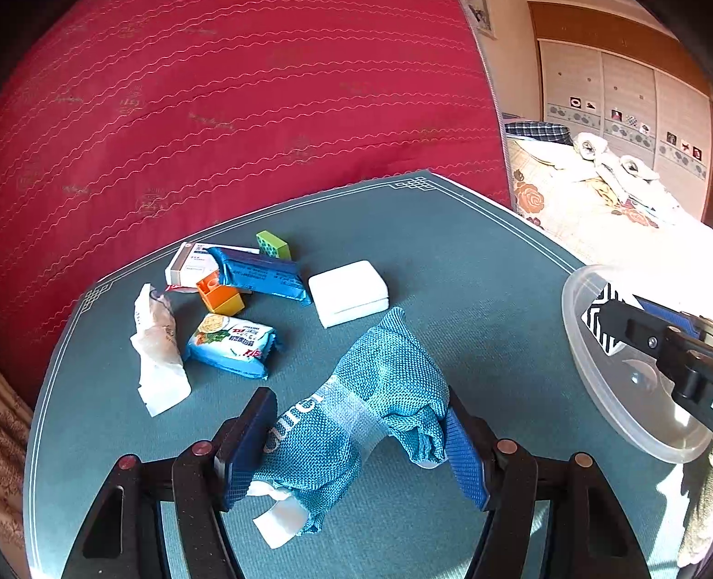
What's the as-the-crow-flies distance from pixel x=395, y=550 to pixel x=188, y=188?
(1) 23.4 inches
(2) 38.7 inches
1
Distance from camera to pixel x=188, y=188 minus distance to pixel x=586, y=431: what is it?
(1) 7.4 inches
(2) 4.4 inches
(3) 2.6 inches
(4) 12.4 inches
4
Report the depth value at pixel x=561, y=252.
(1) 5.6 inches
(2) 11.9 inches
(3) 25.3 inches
2
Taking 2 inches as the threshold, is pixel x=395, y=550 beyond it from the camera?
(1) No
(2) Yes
2
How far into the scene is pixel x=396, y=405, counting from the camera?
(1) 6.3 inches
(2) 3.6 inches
2
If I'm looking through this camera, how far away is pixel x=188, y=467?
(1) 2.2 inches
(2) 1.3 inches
1
